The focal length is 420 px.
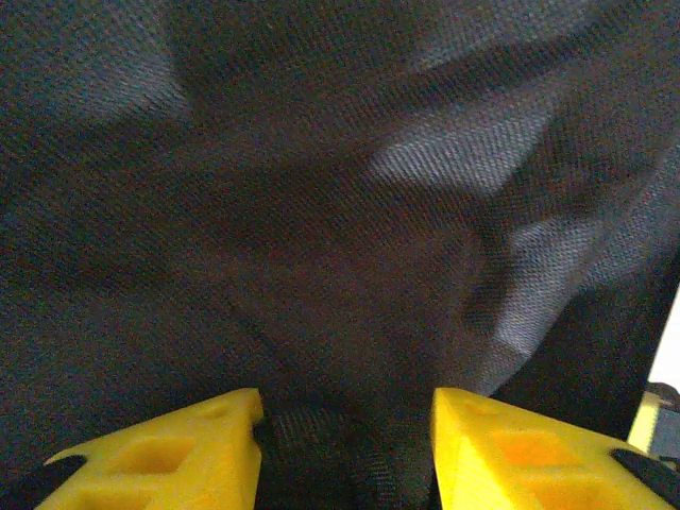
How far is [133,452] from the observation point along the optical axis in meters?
0.067

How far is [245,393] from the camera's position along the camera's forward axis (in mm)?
87

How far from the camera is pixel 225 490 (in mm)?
67

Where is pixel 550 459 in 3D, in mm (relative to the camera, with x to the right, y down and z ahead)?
(35, 34, 69)

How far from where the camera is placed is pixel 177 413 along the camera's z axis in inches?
3.07

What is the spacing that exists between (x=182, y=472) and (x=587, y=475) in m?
0.057

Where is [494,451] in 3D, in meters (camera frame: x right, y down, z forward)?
(0.024, 0.031, 0.064)

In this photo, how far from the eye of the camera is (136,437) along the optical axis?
7.0cm

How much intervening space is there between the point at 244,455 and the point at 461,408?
1.64 inches

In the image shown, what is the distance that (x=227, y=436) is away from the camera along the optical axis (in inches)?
2.77

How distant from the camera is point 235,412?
78 millimetres

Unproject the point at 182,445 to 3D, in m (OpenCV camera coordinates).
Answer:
(-0.027, 0.033, 0.071)

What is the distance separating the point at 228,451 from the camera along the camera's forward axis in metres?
0.069

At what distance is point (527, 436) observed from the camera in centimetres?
7.1
